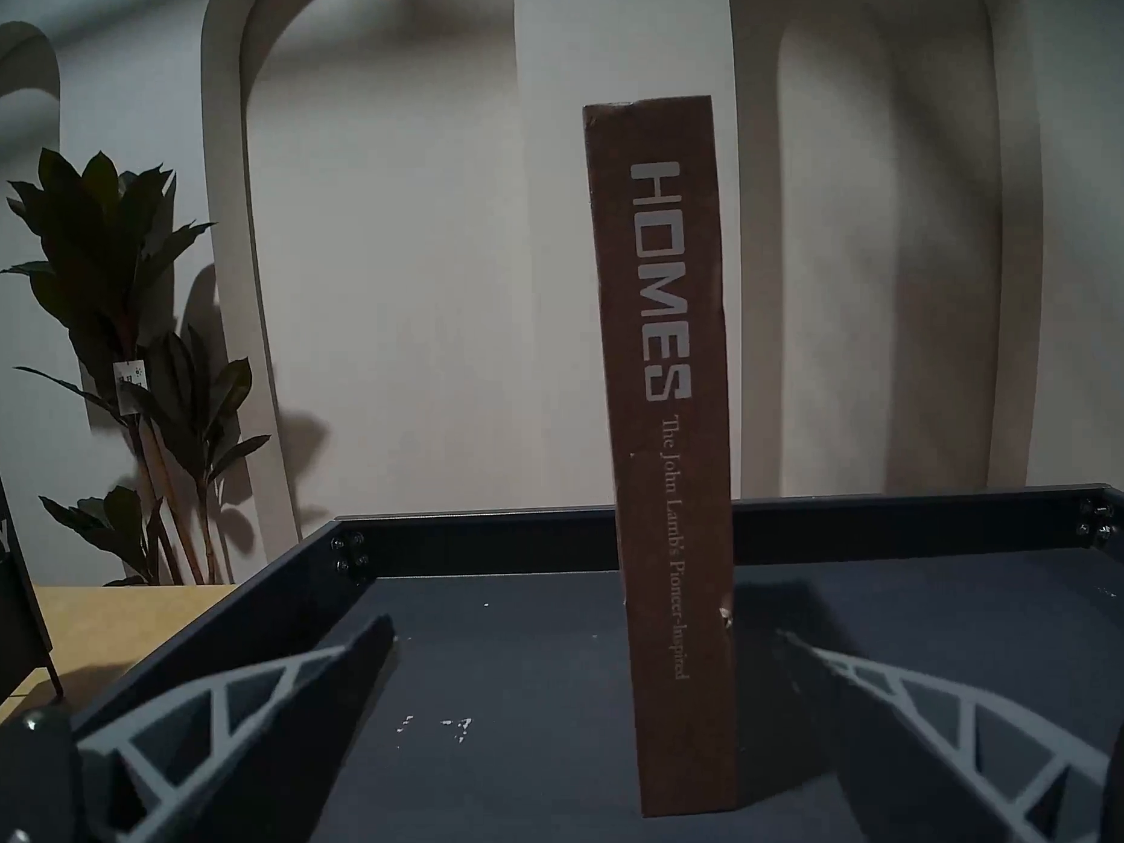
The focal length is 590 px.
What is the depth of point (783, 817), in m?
0.236
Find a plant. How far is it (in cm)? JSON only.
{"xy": [130, 534], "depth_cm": 127.3}
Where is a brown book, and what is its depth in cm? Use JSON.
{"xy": [650, 147], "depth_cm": 17.3}
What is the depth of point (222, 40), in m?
1.294
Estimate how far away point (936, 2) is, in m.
1.323
